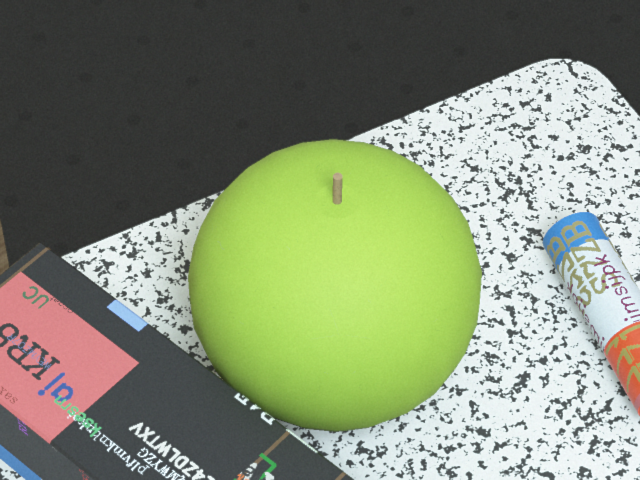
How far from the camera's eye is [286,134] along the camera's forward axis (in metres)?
1.54

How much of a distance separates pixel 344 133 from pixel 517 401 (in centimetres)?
96.5

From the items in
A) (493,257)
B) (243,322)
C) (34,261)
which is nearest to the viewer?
(243,322)

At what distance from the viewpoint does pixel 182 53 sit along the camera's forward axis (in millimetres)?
1587

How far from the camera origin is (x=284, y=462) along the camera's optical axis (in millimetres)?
528

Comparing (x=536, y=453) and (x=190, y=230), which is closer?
(x=536, y=453)

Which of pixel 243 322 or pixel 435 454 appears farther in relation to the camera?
pixel 435 454

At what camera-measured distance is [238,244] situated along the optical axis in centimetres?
53.3

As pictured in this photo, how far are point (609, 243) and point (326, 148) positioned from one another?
0.10 metres

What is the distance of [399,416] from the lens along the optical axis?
1.901 ft

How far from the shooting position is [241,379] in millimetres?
542

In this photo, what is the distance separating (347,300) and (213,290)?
0.04 metres

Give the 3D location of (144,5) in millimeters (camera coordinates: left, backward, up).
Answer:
(141, -1619, 188)

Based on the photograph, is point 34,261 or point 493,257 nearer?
point 34,261

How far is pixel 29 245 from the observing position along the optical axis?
4.823ft

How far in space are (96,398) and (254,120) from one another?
101.5cm

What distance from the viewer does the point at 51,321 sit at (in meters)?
0.55

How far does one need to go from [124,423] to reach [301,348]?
0.05 metres

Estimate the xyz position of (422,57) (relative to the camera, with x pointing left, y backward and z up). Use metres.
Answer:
(-0.081, -1.587, 0.143)

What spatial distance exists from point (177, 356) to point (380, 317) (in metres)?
0.06

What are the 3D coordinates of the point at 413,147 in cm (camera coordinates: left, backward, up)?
(-3.0, -64.1, 2.9)

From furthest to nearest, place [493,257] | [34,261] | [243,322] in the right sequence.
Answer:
[493,257], [34,261], [243,322]

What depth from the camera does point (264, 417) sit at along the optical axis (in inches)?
21.10
